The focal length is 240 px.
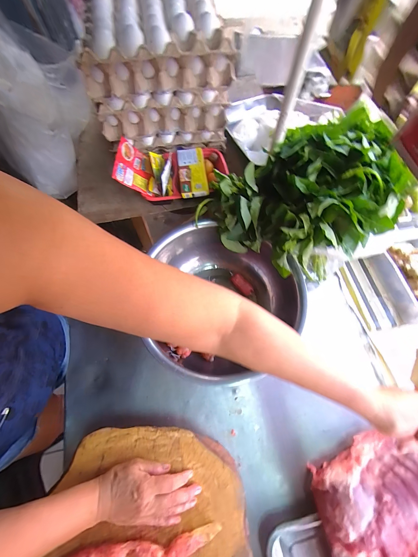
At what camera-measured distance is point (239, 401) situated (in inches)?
21.94

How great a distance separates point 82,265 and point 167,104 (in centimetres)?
49.1

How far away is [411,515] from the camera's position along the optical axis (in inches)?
16.29

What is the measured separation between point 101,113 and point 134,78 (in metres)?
0.100

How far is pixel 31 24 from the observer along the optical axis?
561 mm

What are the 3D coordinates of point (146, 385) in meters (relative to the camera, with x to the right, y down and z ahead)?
(-0.150, 0.256, 0.575)

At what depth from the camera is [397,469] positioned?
45.9cm

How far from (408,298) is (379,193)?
1.160 ft

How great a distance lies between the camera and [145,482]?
388 millimetres

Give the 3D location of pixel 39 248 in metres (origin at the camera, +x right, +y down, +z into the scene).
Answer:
(-0.114, -0.020, 0.161)

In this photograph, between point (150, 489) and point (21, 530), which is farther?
point (150, 489)

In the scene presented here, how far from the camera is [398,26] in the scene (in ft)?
0.588

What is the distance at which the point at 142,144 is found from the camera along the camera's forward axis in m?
0.590

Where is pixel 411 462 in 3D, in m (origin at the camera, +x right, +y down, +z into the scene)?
(0.391, 0.356, 0.464)

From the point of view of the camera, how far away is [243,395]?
56.1cm

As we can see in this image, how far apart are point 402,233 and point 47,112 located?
3.297 ft

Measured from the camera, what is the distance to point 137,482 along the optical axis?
0.388 metres

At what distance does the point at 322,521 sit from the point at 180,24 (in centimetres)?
97.4

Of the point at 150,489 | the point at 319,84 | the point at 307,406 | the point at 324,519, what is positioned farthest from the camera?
the point at 319,84

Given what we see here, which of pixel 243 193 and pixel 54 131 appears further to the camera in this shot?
pixel 54 131

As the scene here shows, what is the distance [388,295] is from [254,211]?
0.467m

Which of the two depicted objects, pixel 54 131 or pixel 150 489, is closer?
pixel 150 489

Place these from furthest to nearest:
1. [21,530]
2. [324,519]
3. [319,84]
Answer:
[319,84]
[324,519]
[21,530]
